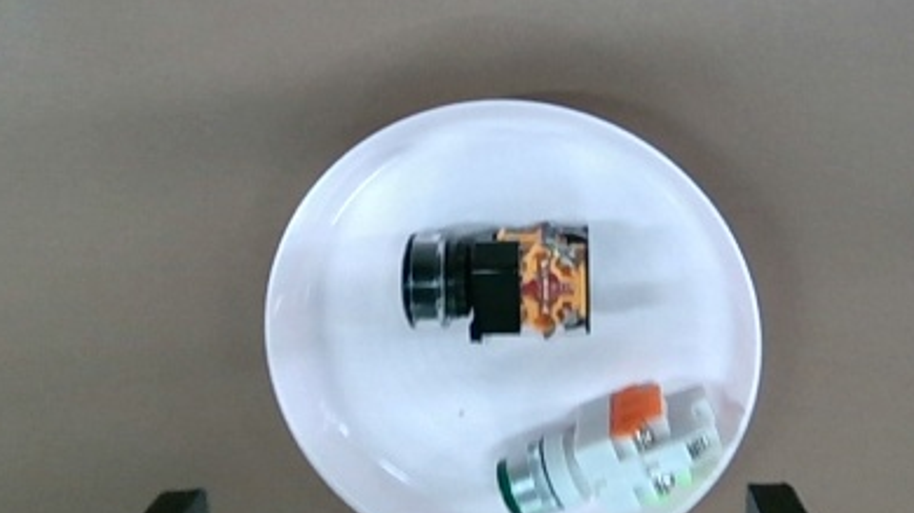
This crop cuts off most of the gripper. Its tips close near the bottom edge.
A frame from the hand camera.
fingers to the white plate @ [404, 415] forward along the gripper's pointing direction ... 7.6 inches.
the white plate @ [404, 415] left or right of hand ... Left.
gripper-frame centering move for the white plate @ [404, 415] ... Left: 1.6 inches / down: 2.4 inches.
